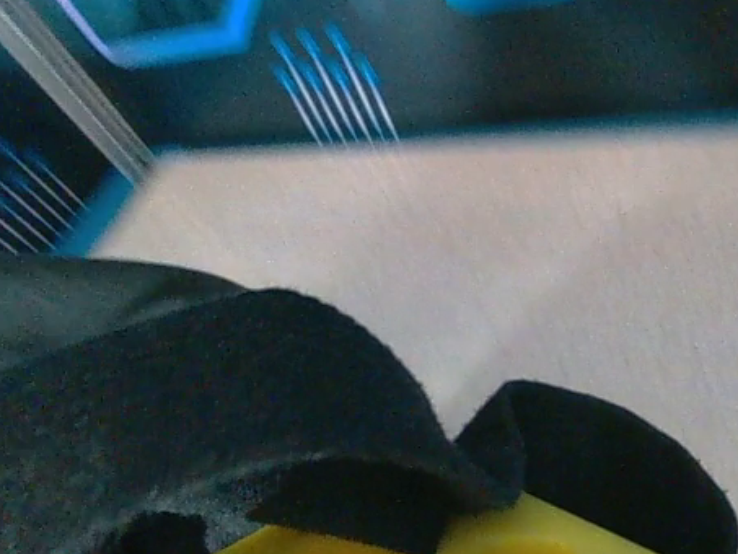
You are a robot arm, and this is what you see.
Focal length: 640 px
<question>What's the camera's distance to point (243, 256)? Answer in centimeters. Tell me briefly.</question>
<answer>The distance from the camera to point (243, 256) is 70.5 centimetres.</answer>
<question>What's the camera's distance to point (432, 124)? Answer in centimeters. Tell me briefly.</question>
<answer>The distance from the camera to point (432, 124) is 72.4 centimetres.</answer>
<question>What's the camera's distance to point (354, 33)? Answer in centimeters. Tell me briefly.</question>
<answer>The distance from the camera to point (354, 33) is 66.3 centimetres.</answer>
